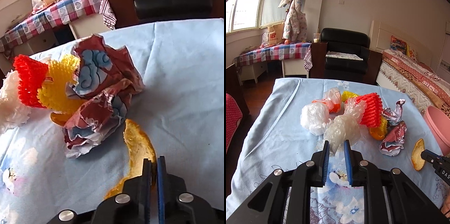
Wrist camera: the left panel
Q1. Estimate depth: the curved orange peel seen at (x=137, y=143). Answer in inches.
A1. ~5.3 in

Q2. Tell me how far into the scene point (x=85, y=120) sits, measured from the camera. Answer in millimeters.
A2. ~171 mm

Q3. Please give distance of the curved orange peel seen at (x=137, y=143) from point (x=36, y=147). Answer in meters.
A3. ~0.152 m

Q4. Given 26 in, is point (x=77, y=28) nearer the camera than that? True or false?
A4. False

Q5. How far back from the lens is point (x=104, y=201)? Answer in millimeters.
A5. ~78 mm

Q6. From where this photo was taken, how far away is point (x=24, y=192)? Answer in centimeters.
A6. ~18.0 cm

